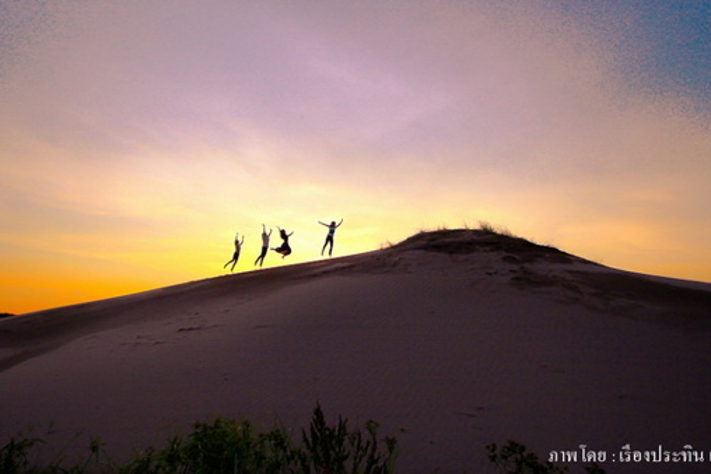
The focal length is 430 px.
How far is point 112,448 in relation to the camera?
427cm

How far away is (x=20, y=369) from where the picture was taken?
25.1ft

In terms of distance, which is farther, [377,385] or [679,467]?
[377,385]

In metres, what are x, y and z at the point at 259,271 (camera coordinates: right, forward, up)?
(-3.37, 15.11, -1.24)

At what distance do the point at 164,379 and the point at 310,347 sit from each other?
2143 mm

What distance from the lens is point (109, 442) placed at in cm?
439

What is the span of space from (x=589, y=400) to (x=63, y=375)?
748 cm

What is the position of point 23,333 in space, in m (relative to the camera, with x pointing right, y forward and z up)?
(-9.26, 11.80, -2.70)

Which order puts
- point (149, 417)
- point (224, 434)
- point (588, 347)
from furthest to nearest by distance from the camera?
point (588, 347), point (149, 417), point (224, 434)

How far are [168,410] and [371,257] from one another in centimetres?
850

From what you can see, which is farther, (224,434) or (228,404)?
(228,404)

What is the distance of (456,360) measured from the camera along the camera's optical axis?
6105mm

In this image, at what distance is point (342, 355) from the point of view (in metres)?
6.46

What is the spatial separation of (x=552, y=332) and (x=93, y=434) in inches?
252

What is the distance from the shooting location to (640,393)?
5.14 meters

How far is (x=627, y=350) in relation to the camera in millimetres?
6373

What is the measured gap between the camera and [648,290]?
9.63m

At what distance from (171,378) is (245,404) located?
161cm

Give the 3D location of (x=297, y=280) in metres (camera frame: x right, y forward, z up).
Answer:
(-1.64, 12.15, -1.23)

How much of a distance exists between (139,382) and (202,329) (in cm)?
244

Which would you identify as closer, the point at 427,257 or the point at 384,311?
the point at 384,311

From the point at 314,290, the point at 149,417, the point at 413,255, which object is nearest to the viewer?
the point at 149,417

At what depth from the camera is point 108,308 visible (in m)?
13.2
